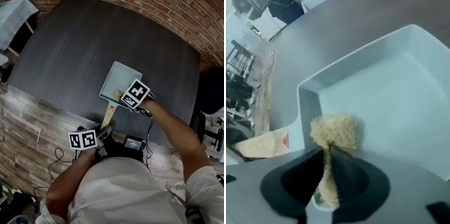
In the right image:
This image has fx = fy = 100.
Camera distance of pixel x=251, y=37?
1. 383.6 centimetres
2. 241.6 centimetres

2

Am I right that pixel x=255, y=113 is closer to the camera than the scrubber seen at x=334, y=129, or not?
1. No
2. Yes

1

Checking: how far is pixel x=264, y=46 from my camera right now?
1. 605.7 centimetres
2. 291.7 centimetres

2

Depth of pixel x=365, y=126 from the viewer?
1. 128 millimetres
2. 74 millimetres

1

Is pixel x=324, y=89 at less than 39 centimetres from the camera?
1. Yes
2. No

1

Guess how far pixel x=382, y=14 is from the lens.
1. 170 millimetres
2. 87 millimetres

1

